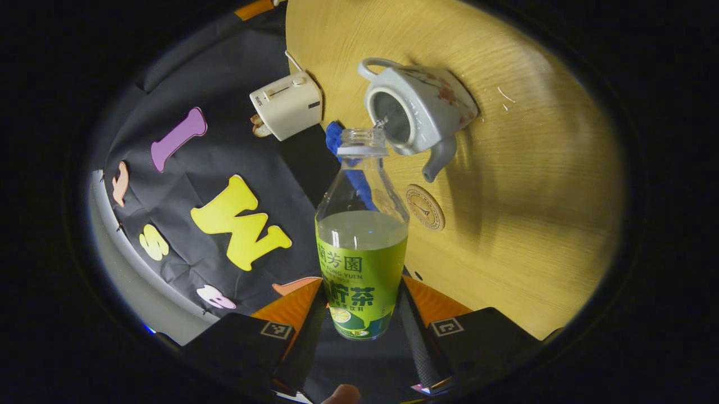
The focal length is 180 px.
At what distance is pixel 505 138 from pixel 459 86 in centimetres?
5.5

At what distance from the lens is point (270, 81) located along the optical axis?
427 millimetres

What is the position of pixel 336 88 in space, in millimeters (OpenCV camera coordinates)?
(-44, -256, 270)

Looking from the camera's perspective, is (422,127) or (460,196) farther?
(460,196)

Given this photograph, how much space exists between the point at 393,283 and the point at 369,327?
0.052 m

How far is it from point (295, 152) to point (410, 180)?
1.478 feet

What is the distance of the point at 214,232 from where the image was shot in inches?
21.03

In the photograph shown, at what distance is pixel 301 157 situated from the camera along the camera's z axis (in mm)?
578

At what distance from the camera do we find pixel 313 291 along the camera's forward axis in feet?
0.376

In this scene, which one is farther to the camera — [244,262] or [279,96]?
[244,262]

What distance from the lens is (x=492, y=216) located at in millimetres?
156

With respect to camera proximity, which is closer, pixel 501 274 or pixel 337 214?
pixel 337 214

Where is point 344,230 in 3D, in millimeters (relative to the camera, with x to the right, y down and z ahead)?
(-8, 14, 93)

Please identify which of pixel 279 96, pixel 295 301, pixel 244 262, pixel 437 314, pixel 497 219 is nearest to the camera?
pixel 437 314

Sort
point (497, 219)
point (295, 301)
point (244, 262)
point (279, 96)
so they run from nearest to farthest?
point (295, 301)
point (497, 219)
point (279, 96)
point (244, 262)

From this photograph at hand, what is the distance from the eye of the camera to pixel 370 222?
9.4 cm

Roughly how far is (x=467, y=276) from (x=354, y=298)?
294 millimetres

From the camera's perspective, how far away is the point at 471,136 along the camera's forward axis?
0.404 ft

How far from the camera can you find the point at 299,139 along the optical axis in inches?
22.32

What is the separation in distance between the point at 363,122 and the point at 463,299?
52.5cm

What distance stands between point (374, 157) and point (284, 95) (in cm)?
36.4

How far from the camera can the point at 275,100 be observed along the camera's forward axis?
0.975ft

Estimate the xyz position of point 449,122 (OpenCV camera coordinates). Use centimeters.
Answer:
(5.2, -5.5, 8.3)
